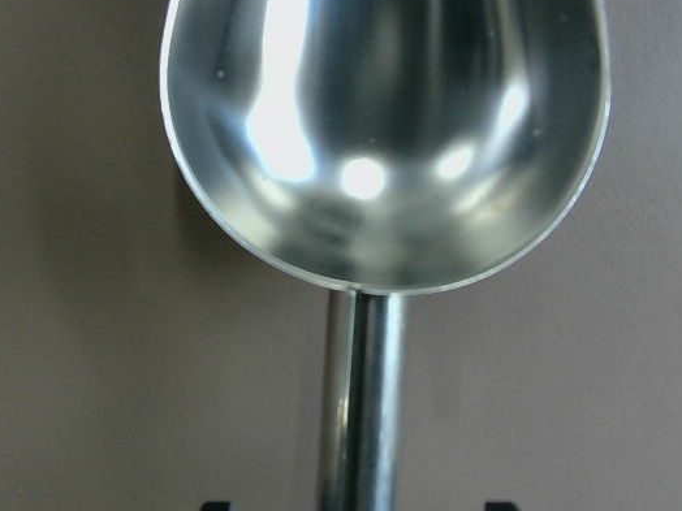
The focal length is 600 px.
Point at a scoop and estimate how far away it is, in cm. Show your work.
Pixel: (385, 82)
Edges: (198, 198), (575, 198)
Size in pixels = 575 − 198 = 377 px
True size ≈ 9.0 cm
Distance = focal length × true size / size in pixels = 600 × 9.0 / 377 = 14.3 cm
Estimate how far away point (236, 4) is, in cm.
14.7
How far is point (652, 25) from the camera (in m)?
0.169
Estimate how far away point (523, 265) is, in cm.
17.7
